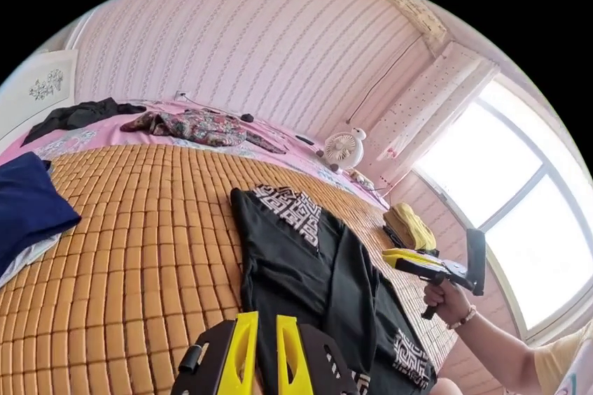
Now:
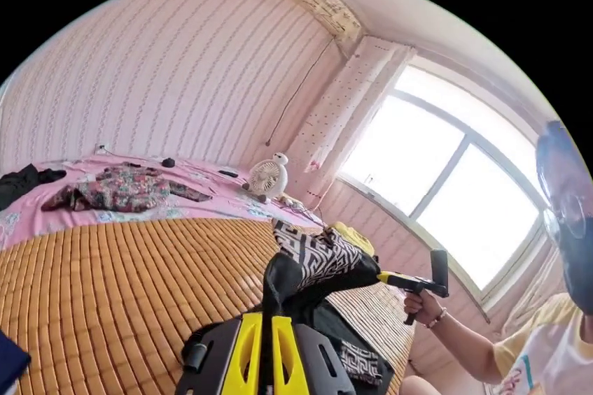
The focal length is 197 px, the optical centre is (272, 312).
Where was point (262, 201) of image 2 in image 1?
[334, 170]
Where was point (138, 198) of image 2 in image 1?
[216, 134]
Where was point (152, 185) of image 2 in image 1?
[230, 128]
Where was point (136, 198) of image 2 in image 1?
[213, 134]
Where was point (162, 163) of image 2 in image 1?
[240, 117]
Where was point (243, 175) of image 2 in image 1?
[319, 146]
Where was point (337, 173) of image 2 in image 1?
[413, 166]
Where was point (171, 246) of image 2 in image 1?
[240, 175]
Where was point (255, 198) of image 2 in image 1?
[328, 166]
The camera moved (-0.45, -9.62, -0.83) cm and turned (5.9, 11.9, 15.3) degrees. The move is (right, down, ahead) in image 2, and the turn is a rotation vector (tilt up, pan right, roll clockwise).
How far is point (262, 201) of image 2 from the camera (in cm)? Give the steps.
Same point in image 1: (334, 170)
Lens distortion: too large to triangulate
Depth by eye ≈ 98.8 cm
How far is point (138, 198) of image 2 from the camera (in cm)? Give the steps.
Same point in image 1: (216, 134)
Lens distortion: too large to triangulate
Depth by eye ≈ 46.9 cm
